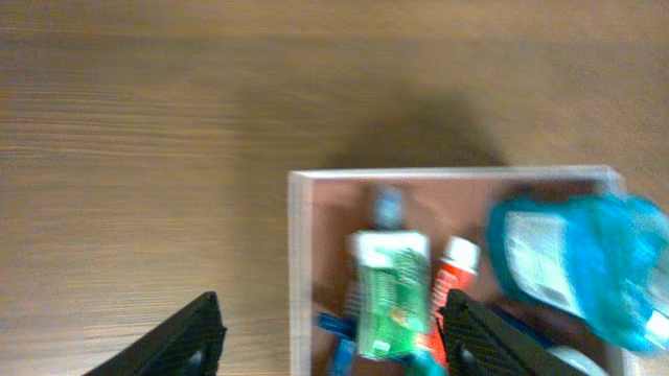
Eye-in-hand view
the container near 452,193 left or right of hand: Right.
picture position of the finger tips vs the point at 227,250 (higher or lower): Lower.
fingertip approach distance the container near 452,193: 18.9 centimeters.
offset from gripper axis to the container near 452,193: Right 10.1 centimeters; down 6.0 centimeters.
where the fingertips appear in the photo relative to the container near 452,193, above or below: Below.
